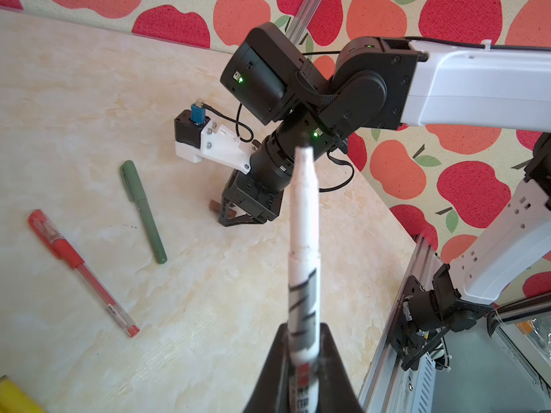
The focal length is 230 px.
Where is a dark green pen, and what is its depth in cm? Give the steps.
Position in the image: (129, 174)
Edges: (125, 162), (160, 263)
Span in pixels = √((160 − 125)² + (263 − 162)²) = 107 px
Physical span ≈ 13.5 cm
Distance from the camera = focal length × physical span ÷ span in pixels = 230 × 13.5 ÷ 107 = 29.0 cm
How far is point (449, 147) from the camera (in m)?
0.630
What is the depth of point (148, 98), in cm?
39.0
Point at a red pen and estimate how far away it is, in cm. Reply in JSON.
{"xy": [42, 225], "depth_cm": 22.6}
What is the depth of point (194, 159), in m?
0.259
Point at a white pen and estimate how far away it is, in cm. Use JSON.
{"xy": [304, 357], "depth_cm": 6.8}
